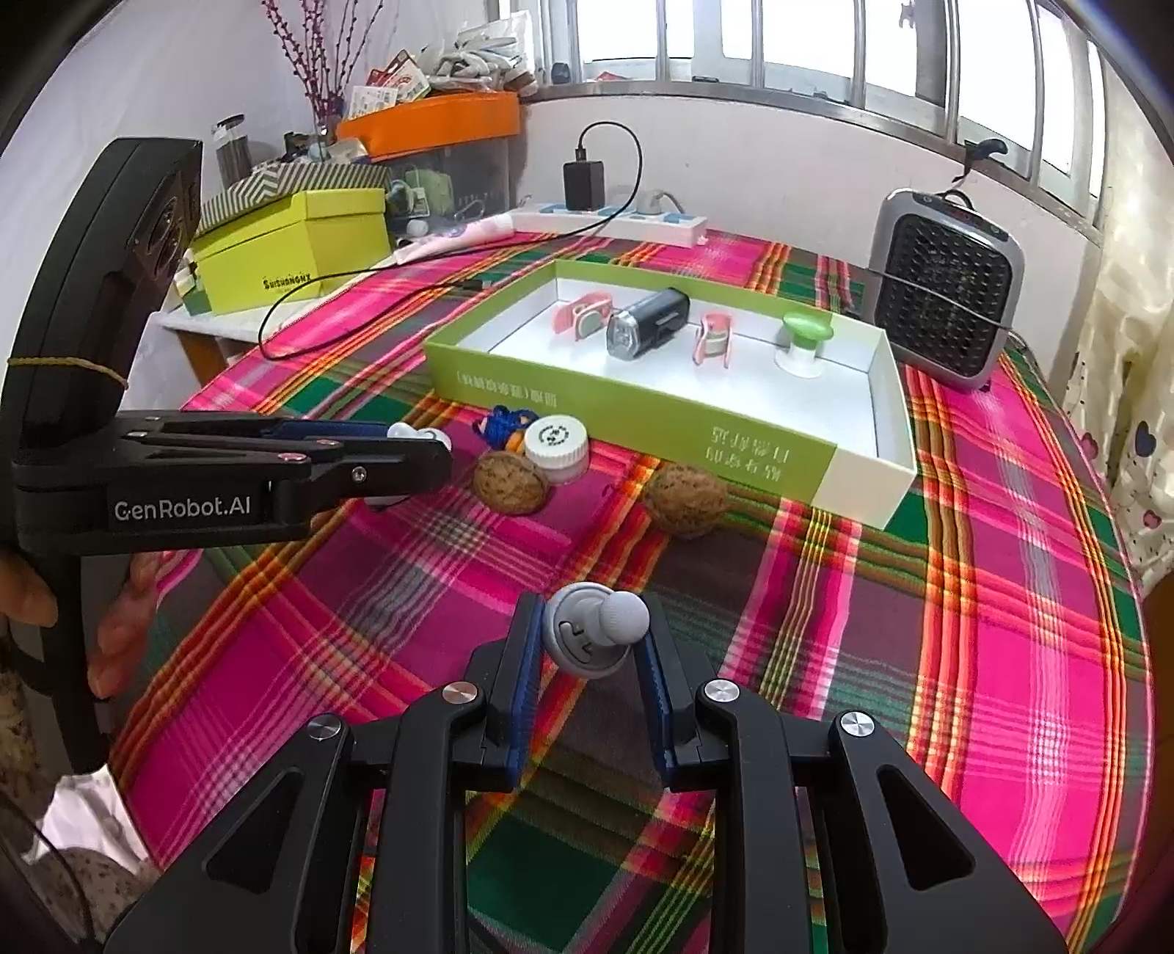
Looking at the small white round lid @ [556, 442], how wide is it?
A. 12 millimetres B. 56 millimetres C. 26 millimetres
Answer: C
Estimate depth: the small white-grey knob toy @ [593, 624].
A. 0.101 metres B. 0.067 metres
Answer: A
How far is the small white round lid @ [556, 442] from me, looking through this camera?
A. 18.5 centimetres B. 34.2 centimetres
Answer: A
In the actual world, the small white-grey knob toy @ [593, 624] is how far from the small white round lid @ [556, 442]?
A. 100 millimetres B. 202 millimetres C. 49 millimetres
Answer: A
